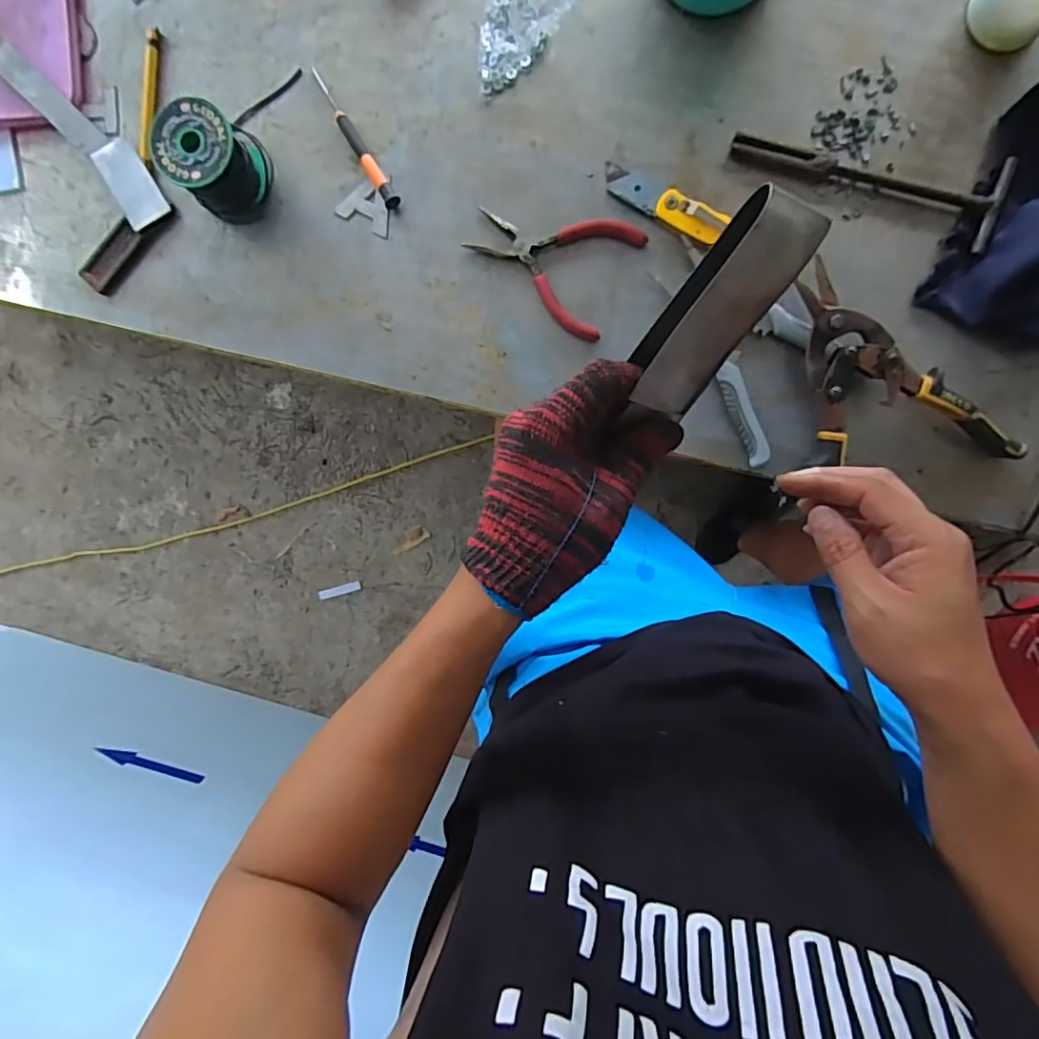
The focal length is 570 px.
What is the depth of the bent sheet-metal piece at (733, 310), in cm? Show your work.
Opposite edges: (800, 200), (646, 407)
Real span parallel to the image plane: about 12.2 cm
Span in pixels = sqrt((800 - 646)^2 + (407 - 200)^2) = 258 px
Depth = focal length * real span / span in pixels = 570 * 12.2 / 258 = 27.0 cm
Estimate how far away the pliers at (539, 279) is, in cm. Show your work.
Opposite edges: (463, 246), (648, 237)
Real span parallel to the image plane: about 16.5 cm
Span in pixels = sqrt((648 - 463)^2 + (246 - 237)^2) = 185 px
Depth = focal length * real span / span in pixels = 570 * 16.5 / 185 = 50.8 cm
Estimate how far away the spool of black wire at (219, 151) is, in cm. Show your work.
Opposite edges: (156, 115), (266, 202)
Real span parallel to the image plane: about 12.3 cm
Span in pixels = sqrt((266 - 156)^2 + (202 - 115)^2) = 140 px
Depth = focal length * real span / span in pixels = 570 * 12.3 / 140 = 50.1 cm
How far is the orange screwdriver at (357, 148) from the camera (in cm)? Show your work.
Opposite edges: (311, 71), (398, 208)
Real span parallel to the image plane: about 14.7 cm
Span in pixels = sqrt((398 - 311)^2 + (208 - 71)^2) = 162 px
Depth = focal length * real span / span in pixels = 570 * 14.7 / 162 = 51.7 cm
